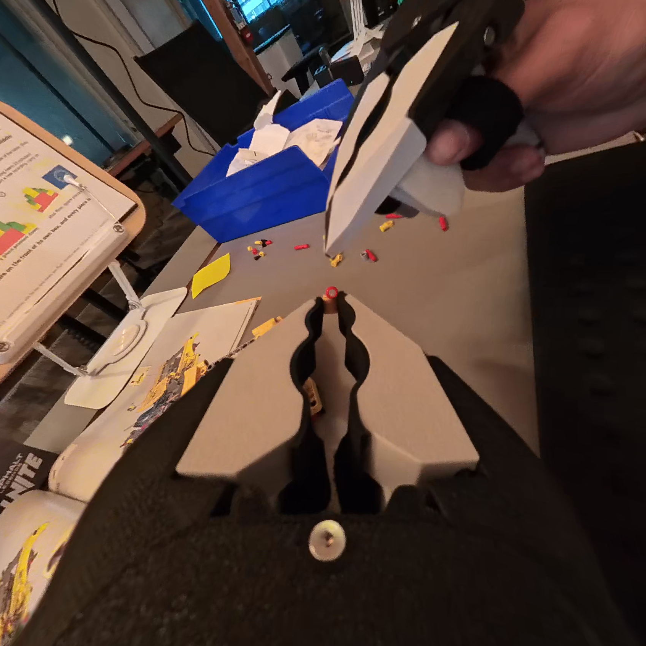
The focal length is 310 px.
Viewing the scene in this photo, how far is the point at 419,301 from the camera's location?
0.27 metres

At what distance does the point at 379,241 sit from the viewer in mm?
351

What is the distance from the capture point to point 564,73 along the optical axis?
0.428 ft

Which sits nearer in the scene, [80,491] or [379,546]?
[379,546]

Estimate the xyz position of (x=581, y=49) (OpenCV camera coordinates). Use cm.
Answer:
(10.9, -11.4, 12.6)

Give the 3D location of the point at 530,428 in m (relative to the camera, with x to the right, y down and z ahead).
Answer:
(0.118, 0.060, 0.169)

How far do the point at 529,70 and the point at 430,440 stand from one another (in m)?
0.16

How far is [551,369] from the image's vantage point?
0.17 metres

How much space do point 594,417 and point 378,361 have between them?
0.13m

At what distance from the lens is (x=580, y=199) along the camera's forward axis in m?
0.22

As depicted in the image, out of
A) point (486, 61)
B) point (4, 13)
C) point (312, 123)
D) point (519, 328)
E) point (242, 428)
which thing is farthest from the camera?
point (4, 13)

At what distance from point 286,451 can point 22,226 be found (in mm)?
498

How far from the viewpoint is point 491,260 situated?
0.835 feet

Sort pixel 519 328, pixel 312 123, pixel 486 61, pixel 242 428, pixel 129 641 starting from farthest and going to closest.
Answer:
1. pixel 312 123
2. pixel 519 328
3. pixel 486 61
4. pixel 242 428
5. pixel 129 641

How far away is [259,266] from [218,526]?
434 mm

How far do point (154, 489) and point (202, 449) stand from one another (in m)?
0.01

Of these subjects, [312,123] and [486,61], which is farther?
[312,123]

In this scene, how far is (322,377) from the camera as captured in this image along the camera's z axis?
0.27 m

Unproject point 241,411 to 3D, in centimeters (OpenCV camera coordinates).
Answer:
(-2.0, 2.2, 7.8)

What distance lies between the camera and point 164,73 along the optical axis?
112.3cm

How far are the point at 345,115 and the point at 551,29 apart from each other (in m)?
0.47

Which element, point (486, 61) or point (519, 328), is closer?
point (486, 61)

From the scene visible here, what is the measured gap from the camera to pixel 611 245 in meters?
0.19
